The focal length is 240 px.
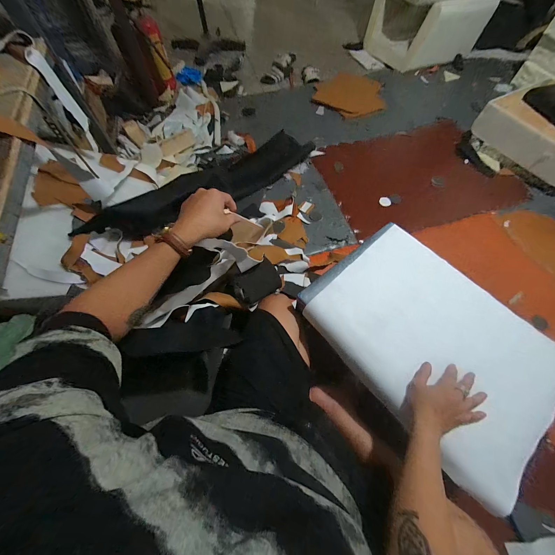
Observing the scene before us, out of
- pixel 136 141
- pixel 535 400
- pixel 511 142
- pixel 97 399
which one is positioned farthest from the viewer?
pixel 136 141

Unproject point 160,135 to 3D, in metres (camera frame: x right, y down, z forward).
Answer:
(-0.610, -0.743, 1.276)

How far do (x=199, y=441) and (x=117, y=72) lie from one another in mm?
2376

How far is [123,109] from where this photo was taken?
5.210 ft

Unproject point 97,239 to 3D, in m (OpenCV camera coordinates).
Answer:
(-0.539, -0.115, 0.733)

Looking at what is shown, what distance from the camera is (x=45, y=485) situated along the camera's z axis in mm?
161

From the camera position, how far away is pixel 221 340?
0.679 m

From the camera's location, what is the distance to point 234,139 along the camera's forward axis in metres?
1.312

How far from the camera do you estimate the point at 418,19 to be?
1557 millimetres

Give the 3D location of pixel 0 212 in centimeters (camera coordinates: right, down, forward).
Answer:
(-45.5, -10.7, 40.1)

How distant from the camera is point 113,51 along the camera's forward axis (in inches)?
64.20

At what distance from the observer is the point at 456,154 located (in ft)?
4.306

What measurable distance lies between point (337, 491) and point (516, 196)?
156.9cm

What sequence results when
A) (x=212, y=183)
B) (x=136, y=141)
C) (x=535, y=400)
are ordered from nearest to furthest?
(x=535, y=400), (x=212, y=183), (x=136, y=141)

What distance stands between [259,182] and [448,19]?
63.14 inches

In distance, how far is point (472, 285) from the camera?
26.03 inches

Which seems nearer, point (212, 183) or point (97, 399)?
point (97, 399)

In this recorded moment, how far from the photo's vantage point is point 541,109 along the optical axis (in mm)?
1199

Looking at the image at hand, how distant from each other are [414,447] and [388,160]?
1.235 meters

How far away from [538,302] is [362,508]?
3.790ft

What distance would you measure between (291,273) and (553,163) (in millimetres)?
1297

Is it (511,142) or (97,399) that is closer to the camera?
(97,399)

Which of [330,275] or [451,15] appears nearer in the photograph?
[330,275]
